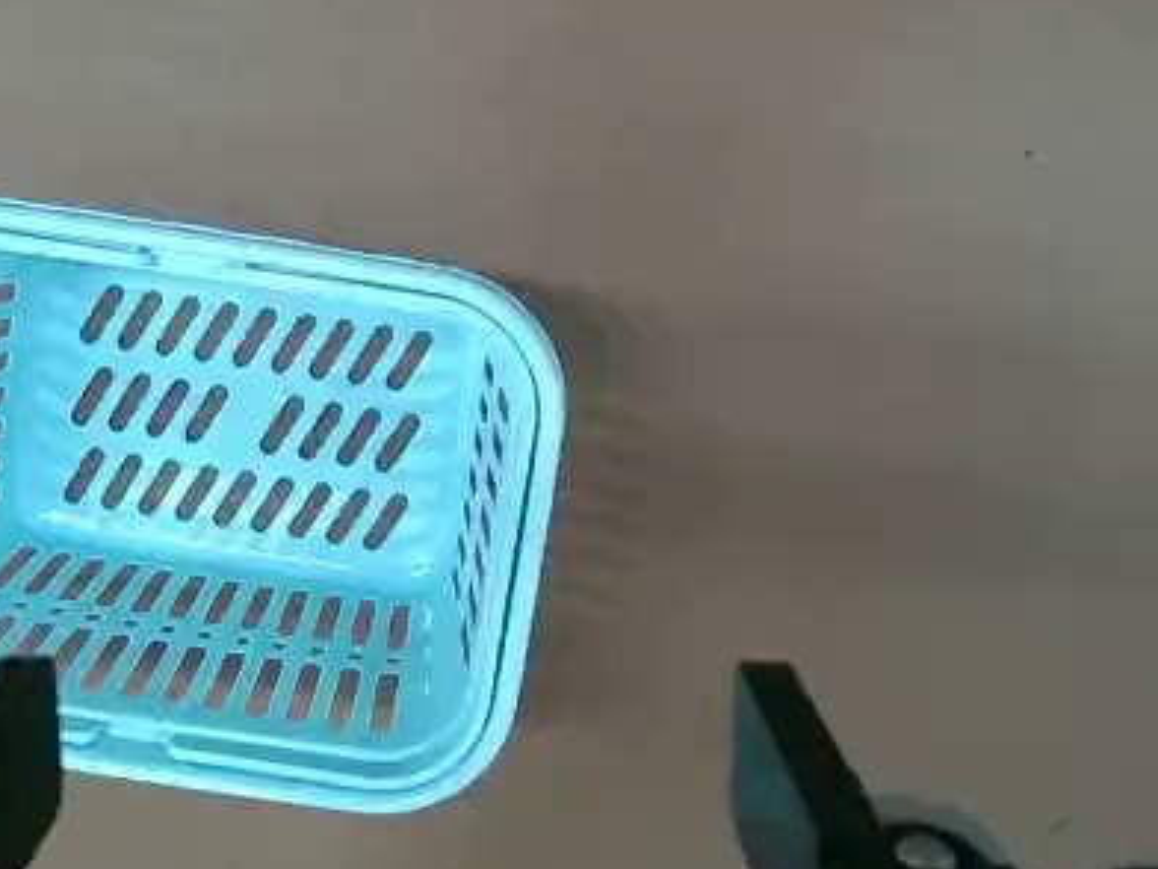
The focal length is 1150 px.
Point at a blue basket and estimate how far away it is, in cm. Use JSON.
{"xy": [231, 471], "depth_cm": 65.1}
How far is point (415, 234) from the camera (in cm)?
63.5
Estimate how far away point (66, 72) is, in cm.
62.9
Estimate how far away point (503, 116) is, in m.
0.626
